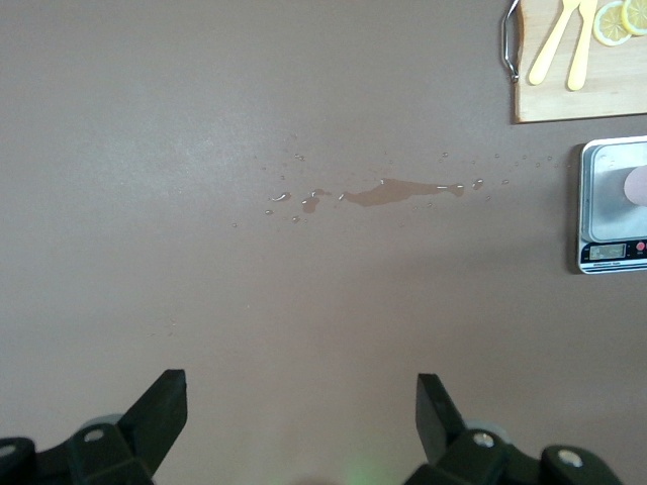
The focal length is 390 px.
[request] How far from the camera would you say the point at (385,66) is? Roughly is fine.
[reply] 57 cm
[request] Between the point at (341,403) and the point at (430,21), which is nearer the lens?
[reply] the point at (430,21)
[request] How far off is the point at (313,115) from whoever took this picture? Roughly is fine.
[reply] 58 cm
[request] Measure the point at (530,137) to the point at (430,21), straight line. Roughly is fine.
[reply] 23 cm
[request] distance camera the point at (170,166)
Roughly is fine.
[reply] 59 cm
